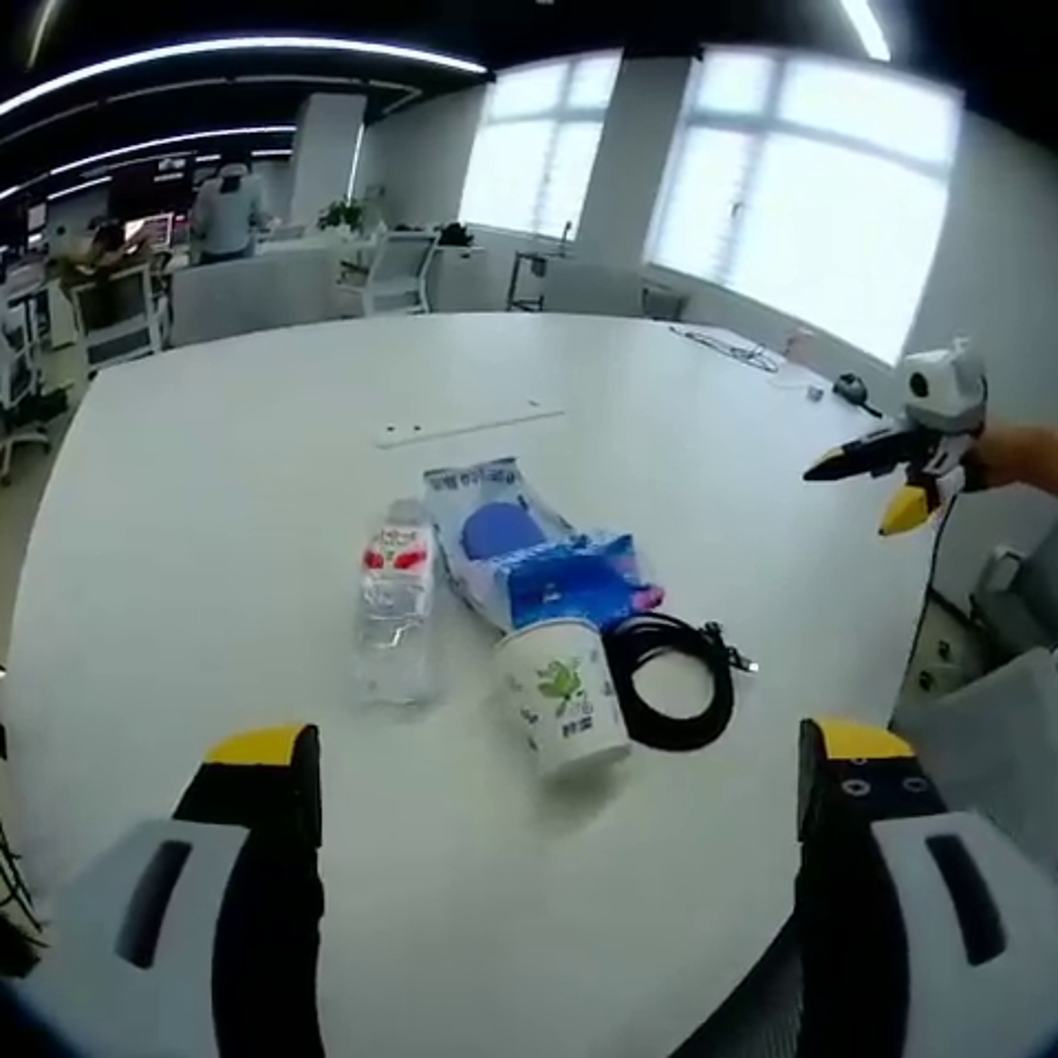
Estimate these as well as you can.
| the paper cup z-depth | 9.6 in |
| the paper cup breadth | 2.3 in |
| depth reading for the bottle | 10.2 in |
| the bottle near <397, 673> ↔ the paper cup near <554, 673> distance | 3.8 in |
